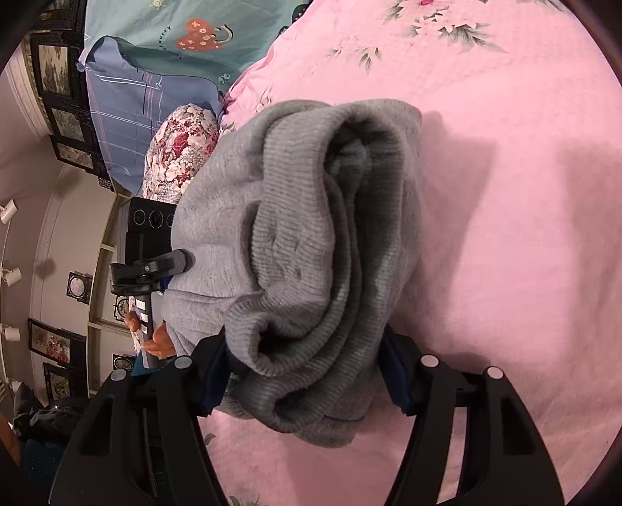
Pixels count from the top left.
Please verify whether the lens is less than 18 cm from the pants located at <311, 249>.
yes
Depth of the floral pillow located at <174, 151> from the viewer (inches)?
23.2 in or so.
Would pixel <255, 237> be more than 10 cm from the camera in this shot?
no
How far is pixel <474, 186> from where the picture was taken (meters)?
0.093 m from the camera.
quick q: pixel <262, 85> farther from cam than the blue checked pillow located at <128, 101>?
no
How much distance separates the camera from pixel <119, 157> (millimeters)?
Its depth is about 1021 mm.
